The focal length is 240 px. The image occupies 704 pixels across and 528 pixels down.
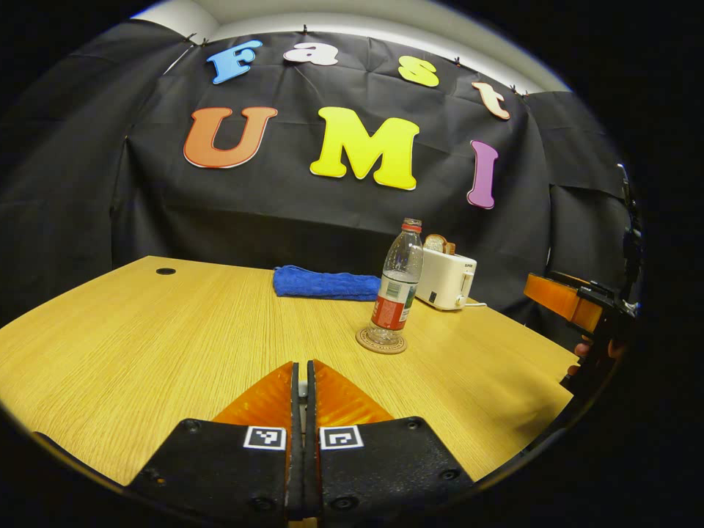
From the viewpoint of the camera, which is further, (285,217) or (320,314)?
(285,217)

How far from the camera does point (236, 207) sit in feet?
1.995

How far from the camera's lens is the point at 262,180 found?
0.611 meters

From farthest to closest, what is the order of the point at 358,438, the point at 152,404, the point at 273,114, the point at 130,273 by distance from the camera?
the point at 273,114 → the point at 130,273 → the point at 152,404 → the point at 358,438

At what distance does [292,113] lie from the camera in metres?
0.592

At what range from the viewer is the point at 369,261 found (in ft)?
2.385

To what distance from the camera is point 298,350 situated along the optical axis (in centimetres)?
29.7

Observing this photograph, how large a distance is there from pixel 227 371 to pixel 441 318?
1.537 ft

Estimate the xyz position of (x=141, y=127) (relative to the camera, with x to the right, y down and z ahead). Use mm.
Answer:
(-718, -595, 435)

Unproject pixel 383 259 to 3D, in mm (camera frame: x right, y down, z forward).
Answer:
(99, -14, 734)

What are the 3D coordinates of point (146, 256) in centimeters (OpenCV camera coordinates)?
(-69.4, -3.5, 57.3)

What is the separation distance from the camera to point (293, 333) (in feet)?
1.118

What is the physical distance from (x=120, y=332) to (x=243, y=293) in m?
0.278

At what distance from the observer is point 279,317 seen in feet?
1.266

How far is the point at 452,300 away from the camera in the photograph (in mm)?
559

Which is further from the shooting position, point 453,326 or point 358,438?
point 453,326

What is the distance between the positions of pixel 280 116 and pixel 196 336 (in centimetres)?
73.4

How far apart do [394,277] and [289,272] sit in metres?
0.350

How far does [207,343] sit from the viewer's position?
24.9 centimetres

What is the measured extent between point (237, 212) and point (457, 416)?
2.375 ft

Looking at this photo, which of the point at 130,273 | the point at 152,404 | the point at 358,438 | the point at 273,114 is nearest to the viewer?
the point at 358,438

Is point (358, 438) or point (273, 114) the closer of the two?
point (358, 438)

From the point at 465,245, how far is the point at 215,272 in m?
0.826
